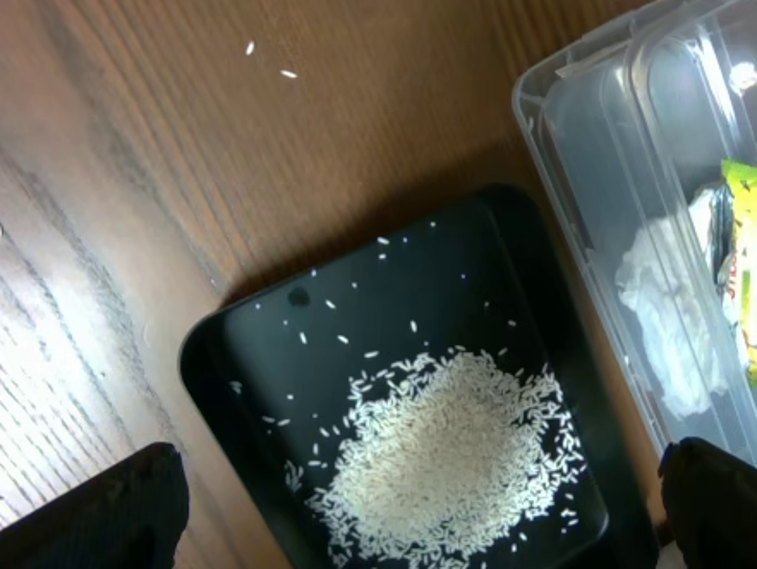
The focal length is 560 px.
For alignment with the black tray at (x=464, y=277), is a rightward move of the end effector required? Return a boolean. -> true
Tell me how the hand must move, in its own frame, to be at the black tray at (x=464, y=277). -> right by 1.0 inches, down by 2.8 inches and forward by 8.5 inches
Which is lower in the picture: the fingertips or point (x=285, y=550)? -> point (x=285, y=550)
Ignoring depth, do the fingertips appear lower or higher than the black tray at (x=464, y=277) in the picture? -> lower
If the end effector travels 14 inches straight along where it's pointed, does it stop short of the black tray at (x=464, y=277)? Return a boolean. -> false
